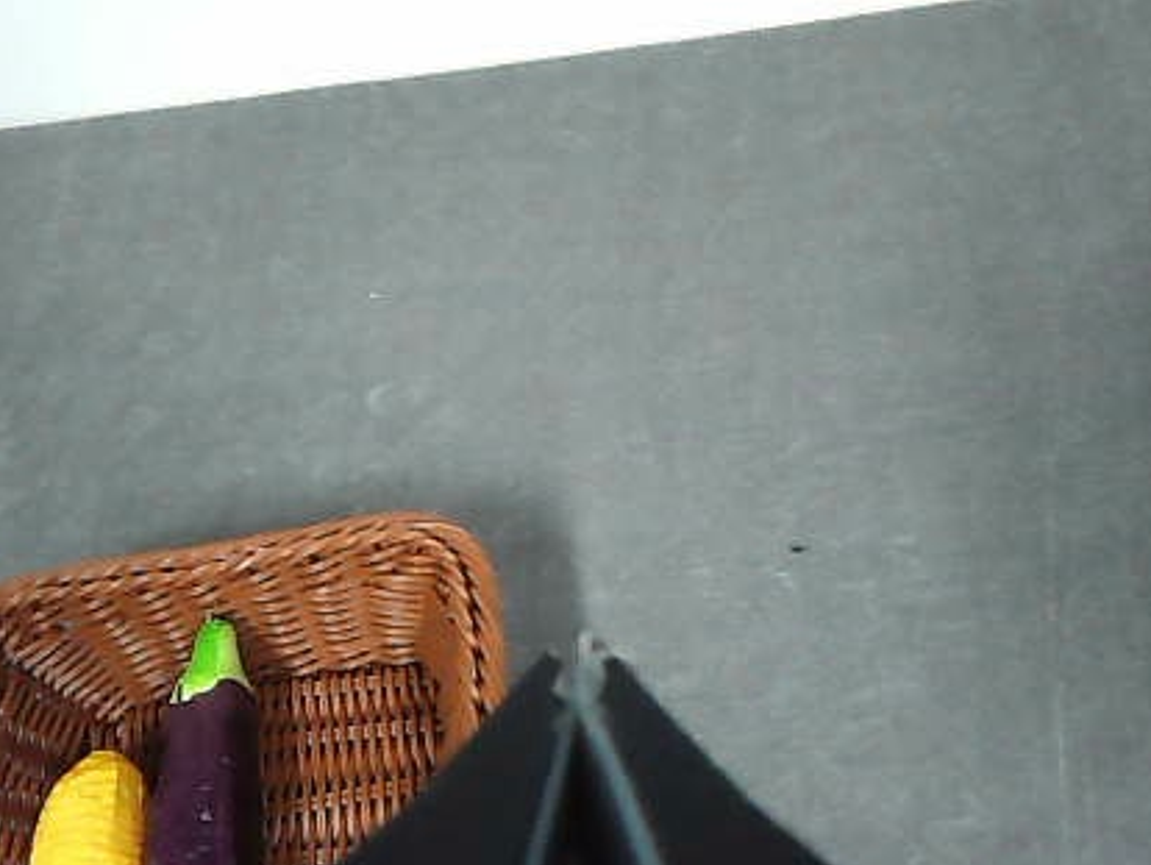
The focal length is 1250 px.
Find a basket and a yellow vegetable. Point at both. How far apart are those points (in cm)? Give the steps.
Basket: pixel (362, 613), depth ≈ 44.9 cm
Yellow vegetable: pixel (87, 833), depth ≈ 40.3 cm
Gap across the image ≈ 10.2 cm
Depth gap = 44.9 - 40.3 = 4.6 cm
Distance = sqrt(gap across the image^2 + depth gap^2) = sqrt(10.2^2 + 4.6^2) = 11.2 cm
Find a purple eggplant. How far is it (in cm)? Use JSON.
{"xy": [204, 785], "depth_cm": 40.8}
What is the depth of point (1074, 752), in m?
0.425
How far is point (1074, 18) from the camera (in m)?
0.598
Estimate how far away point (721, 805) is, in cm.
9.5
